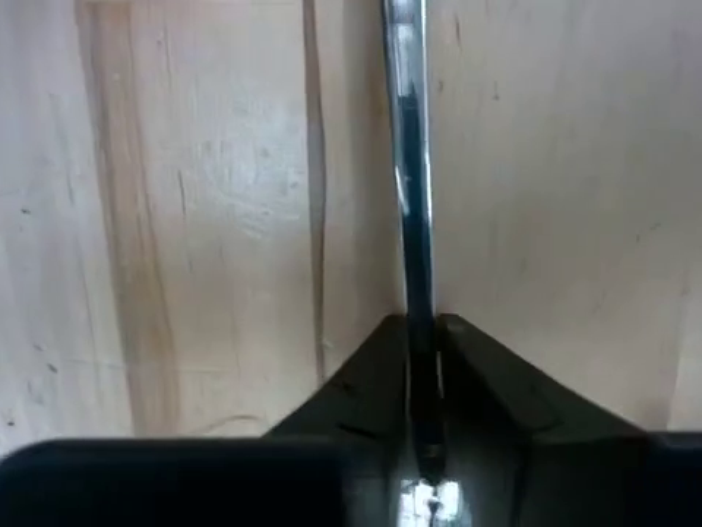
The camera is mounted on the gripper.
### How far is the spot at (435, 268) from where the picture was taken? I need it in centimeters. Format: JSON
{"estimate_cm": 9.1}

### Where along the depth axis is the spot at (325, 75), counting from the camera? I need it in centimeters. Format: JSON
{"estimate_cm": 8.2}

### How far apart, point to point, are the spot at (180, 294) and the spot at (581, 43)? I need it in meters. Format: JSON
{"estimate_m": 0.086}

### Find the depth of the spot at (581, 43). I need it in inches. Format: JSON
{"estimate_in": 3.2}

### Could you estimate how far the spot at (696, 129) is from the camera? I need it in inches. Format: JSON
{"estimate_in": 3.3}

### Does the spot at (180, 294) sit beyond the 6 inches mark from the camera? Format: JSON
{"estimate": false}

